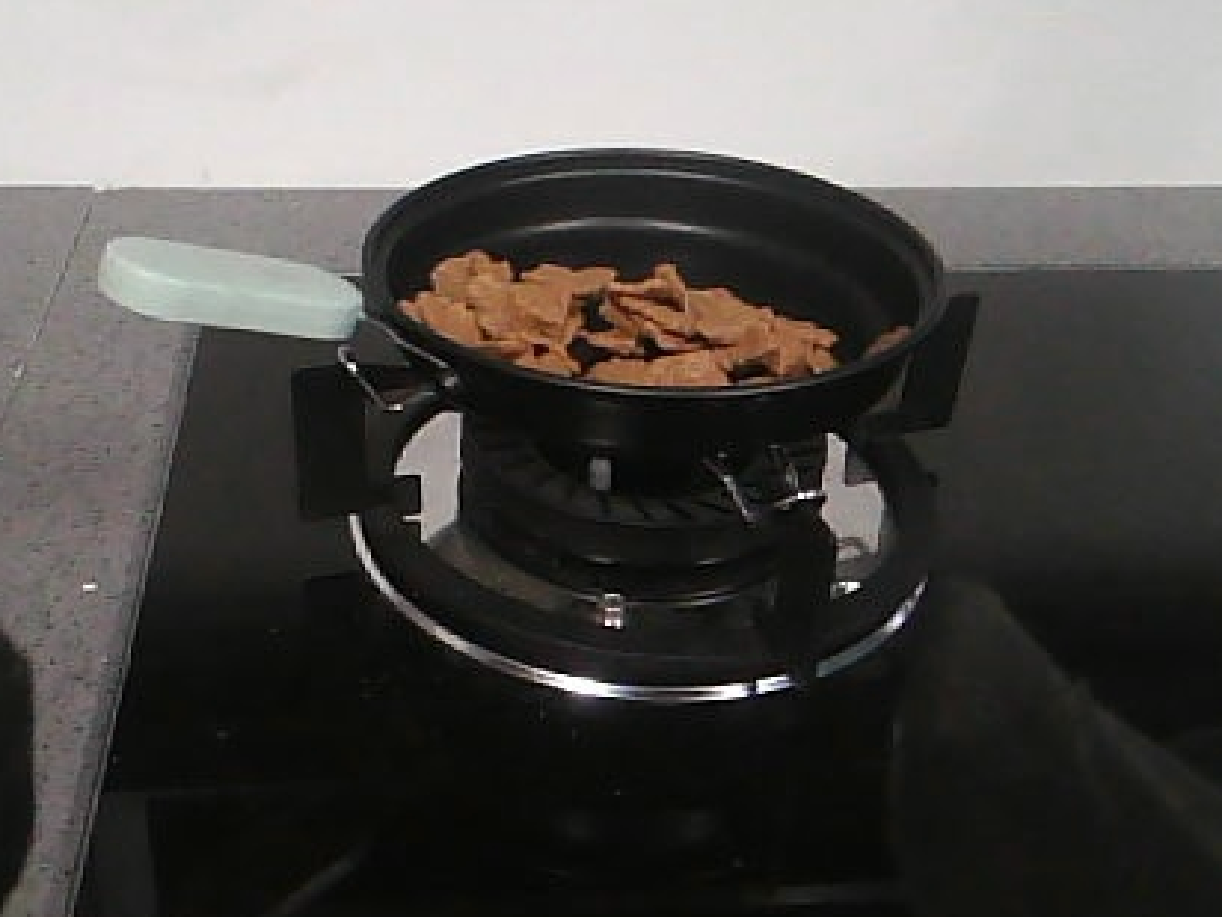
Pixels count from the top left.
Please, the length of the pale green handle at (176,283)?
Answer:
approx. 6.2 cm
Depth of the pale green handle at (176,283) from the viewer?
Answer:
approx. 32.8 cm
